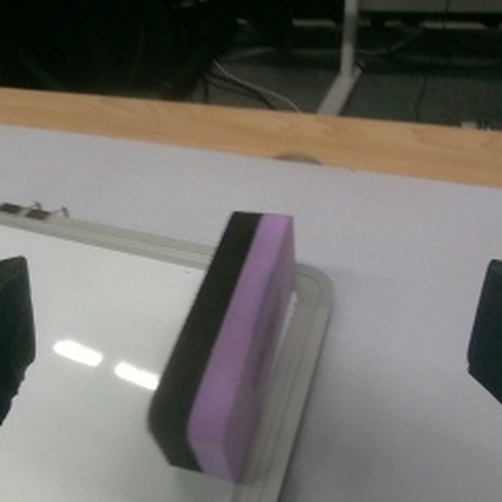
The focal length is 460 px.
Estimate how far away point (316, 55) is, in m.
1.862
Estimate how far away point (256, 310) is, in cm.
17.3
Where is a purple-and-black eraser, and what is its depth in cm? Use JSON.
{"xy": [233, 346], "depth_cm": 16.4}
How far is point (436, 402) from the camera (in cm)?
19.7
